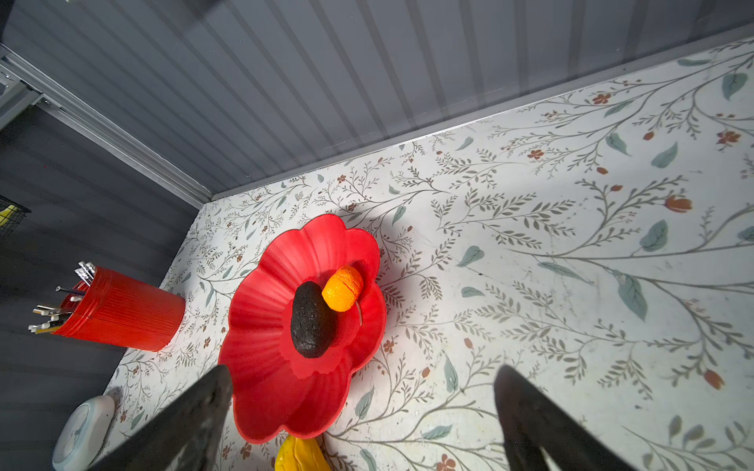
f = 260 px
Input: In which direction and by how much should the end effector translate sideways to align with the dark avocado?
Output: left 5.6 centimeters
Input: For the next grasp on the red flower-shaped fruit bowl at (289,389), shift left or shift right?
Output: left
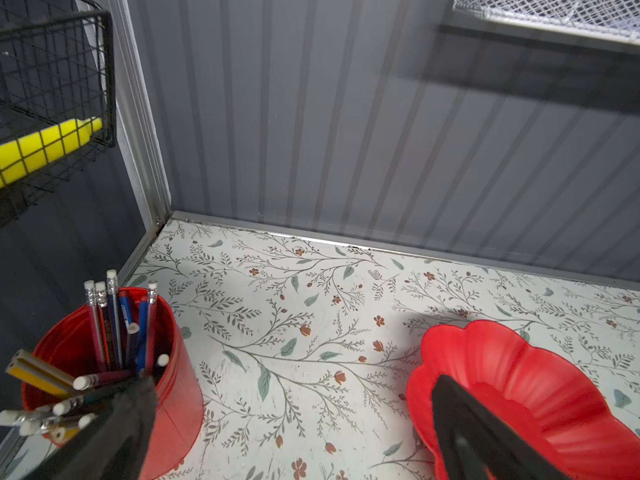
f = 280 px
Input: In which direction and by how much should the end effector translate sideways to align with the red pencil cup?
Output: left 18.8 centimeters
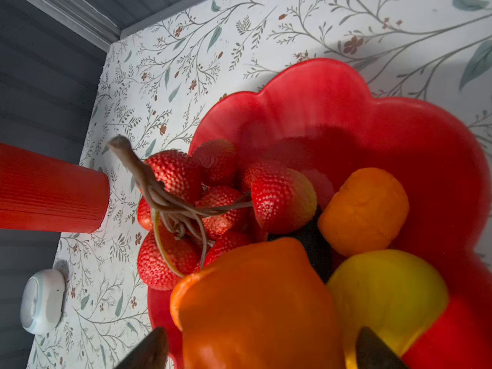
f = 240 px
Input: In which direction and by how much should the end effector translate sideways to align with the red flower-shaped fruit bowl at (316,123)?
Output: right 4.3 centimeters
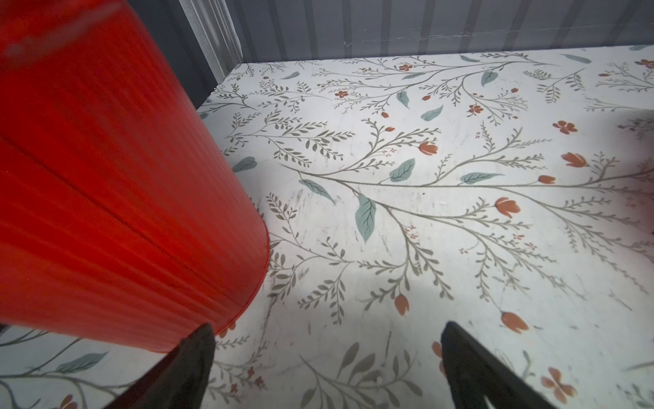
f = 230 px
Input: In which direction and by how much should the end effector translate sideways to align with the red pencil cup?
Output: left 6.5 centimeters
